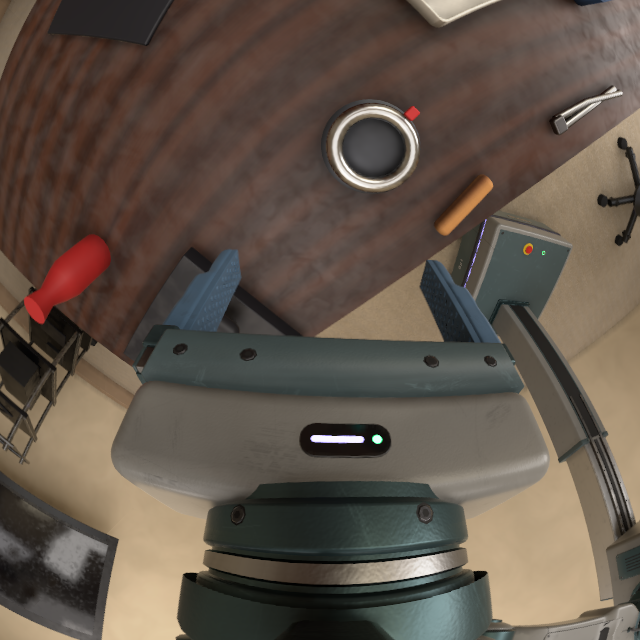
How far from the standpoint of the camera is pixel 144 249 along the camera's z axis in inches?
14.03

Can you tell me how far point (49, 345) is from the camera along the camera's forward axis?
1101 millimetres

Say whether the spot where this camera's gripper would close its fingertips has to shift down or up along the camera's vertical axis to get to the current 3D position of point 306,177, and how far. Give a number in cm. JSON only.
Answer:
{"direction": "up", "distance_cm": 13.7}

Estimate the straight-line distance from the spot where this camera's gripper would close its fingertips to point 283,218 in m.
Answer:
0.204

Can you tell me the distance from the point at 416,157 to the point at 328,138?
93 mm

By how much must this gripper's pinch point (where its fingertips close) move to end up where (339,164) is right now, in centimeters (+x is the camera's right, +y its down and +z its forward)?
(1.3, -12.8, 9.4)

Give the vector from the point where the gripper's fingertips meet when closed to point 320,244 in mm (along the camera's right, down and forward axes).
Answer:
(-7, -68, 194)

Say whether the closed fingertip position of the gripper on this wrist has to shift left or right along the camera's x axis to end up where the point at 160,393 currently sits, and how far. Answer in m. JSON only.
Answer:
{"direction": "left", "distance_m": 0.047}

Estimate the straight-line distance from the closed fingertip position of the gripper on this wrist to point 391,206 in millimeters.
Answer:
208

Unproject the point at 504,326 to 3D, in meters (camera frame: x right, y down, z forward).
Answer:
(0.728, 0.026, 0.932)

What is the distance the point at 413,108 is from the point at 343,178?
10.6 cm

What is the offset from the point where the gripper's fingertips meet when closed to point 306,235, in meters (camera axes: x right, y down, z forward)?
(-0.025, -0.078, 0.186)

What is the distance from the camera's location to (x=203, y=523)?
1814 millimetres

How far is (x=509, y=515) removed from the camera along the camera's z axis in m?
1.274

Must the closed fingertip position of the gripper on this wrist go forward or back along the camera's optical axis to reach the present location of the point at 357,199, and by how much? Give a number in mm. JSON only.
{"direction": "forward", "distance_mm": 154}

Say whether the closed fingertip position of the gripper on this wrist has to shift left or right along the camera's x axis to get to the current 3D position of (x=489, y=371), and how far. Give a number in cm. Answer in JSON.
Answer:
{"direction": "right", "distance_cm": 4.2}

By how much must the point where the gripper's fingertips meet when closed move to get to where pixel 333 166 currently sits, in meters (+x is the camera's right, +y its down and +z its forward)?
(0.007, -0.128, 0.098)

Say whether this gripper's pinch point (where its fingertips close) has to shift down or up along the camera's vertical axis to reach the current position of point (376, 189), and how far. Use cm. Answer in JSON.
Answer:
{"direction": "up", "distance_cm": 10.8}

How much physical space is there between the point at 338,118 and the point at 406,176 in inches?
3.68

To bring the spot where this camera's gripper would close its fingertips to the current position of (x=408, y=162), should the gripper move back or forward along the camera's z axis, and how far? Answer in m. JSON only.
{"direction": "forward", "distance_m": 0.088}
